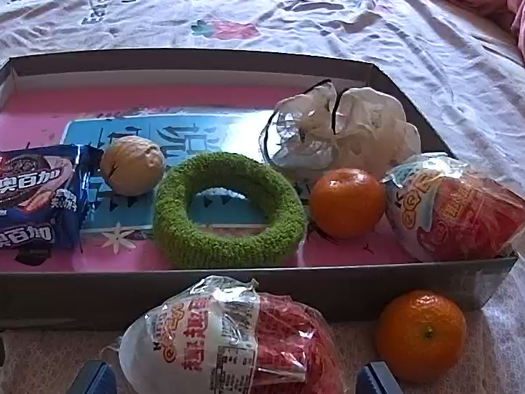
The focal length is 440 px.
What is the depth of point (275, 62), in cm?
33.3
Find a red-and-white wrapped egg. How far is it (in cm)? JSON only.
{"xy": [458, 210], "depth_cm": 18.1}
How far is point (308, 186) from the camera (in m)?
0.251
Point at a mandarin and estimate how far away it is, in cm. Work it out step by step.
Location: (348, 203)
Edges: (308, 204), (385, 204)
Apparent size = 385 - 308 = 77 px
Physical size ~ 3.9 cm
Depth = focal length * physical size / apparent size = 440 * 3.9 / 77 = 22.3 cm
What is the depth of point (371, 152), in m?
0.231
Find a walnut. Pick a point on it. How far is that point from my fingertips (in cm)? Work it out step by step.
Where the fingertips would meet: pixel (239, 368), depth ~ 13.1 cm
Walnut: pixel (133, 165), depth ~ 21.5 cm
Forward = object depth - fingertip depth = 21.5 - 13.1 = 8.4 cm
Right of the fingertips ~ -5.3 cm
Down from the fingertips ~ -7.9 cm
Distance = sqrt(forward**2 + right**2 + down**2) = sqrt(8.4**2 + (-5.3)**2 + (-7.9)**2) = 12.7 cm
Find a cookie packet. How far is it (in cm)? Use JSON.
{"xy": [26, 207], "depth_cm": 19.0}
